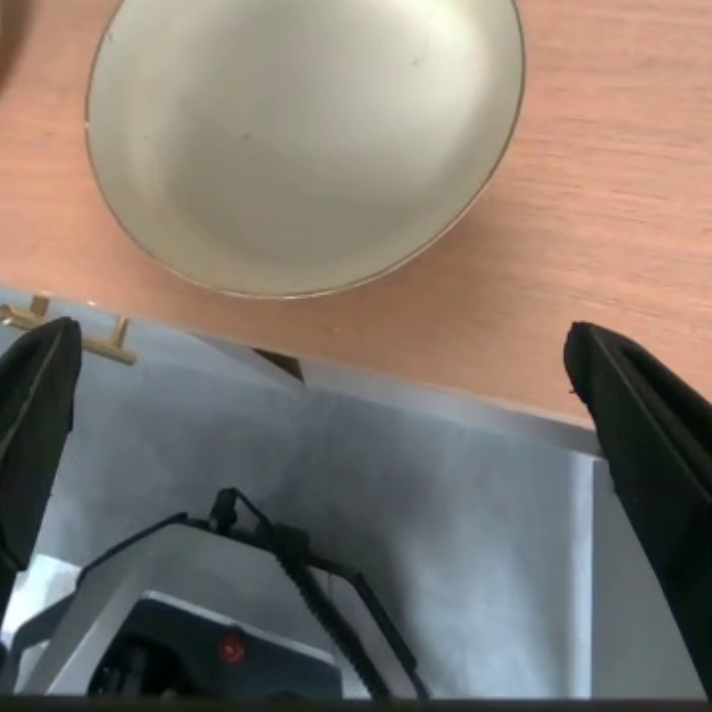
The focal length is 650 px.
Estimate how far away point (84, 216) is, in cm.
26.4
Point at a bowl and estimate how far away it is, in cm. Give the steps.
Location: (303, 119)
Opposite edges: (89, 149), (505, 149)
Apparent size = 505 - 89 = 416 px
Physical size ~ 14.6 cm
Distance = focal length * physical size / apparent size = 650 * 14.6 / 416 = 22.8 cm
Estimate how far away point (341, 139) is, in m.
0.246
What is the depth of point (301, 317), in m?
0.235
